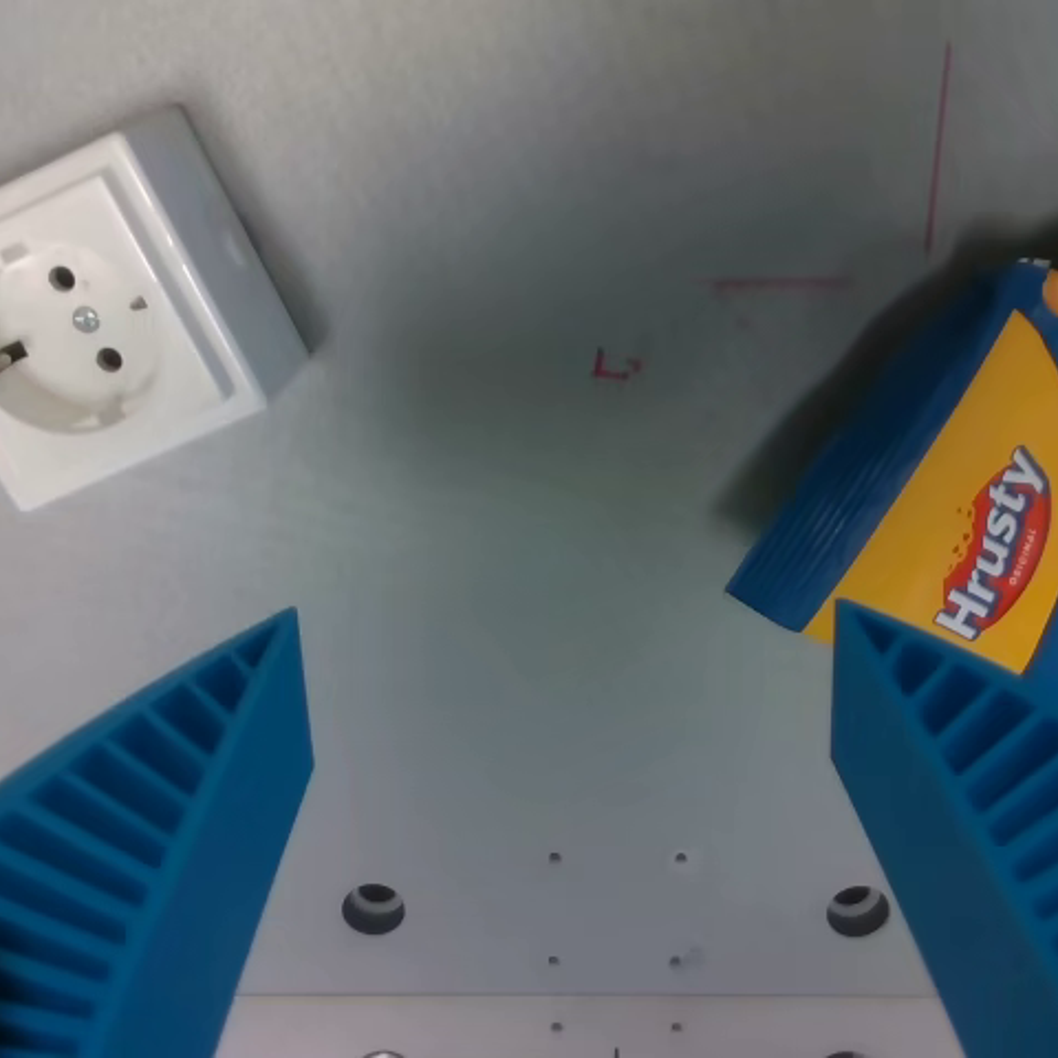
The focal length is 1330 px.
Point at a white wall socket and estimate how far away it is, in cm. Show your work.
Location: (95, 314)
Edges: (22, 180), (158, 452)
Apparent span = sqrt((158 - 22)^2 + (452 - 180)^2) = 304 px
True span ≈ 6.0 cm
Distance from the camera = focal length * true span / apparent span = 1330 * 6.0 / 304 = 26.2 cm
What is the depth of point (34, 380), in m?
0.29
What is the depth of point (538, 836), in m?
0.38
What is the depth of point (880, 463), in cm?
30.1
